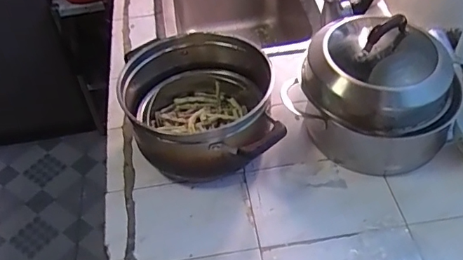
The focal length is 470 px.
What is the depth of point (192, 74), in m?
0.71
